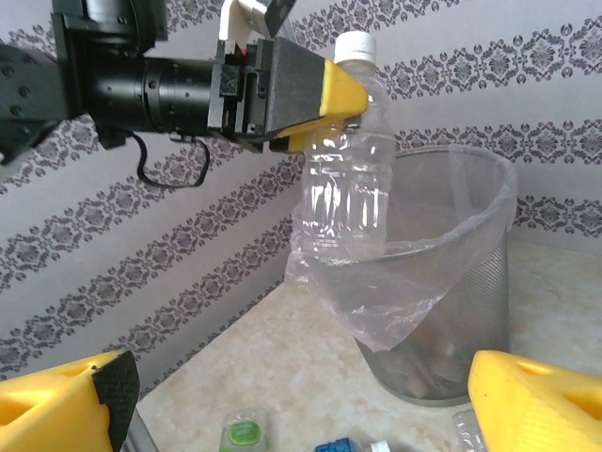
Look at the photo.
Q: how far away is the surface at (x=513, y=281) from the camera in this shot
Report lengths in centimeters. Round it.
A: 64 centimeters
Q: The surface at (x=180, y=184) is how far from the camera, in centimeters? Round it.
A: 76 centimeters
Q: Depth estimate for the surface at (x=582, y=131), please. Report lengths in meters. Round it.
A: 0.54 meters
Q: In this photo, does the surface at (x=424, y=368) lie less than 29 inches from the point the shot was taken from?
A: Yes
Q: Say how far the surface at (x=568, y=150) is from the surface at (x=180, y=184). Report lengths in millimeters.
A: 694 millimeters
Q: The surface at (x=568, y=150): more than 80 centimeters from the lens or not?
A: No
